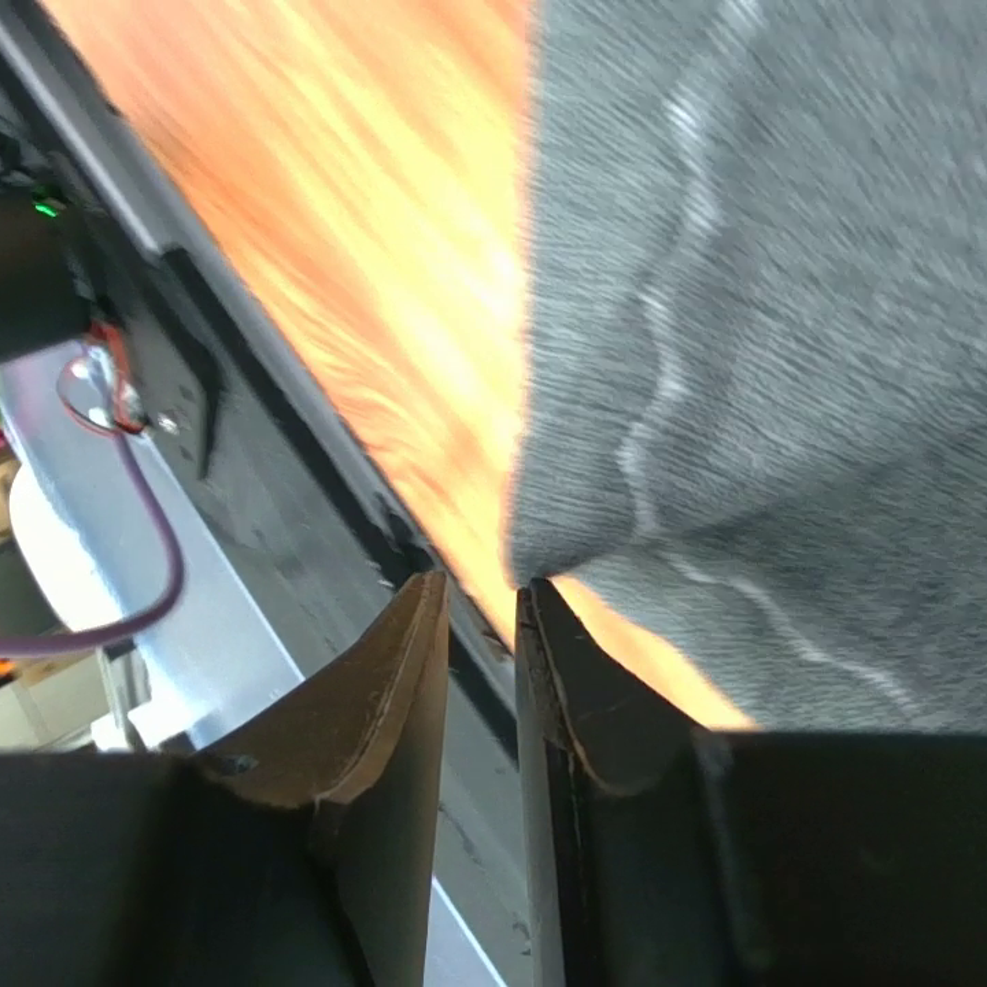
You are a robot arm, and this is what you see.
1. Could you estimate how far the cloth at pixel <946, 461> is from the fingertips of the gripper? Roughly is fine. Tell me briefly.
Distance from the claw tips to the cloth at pixel <946, 461> is estimated at 0.07 metres.
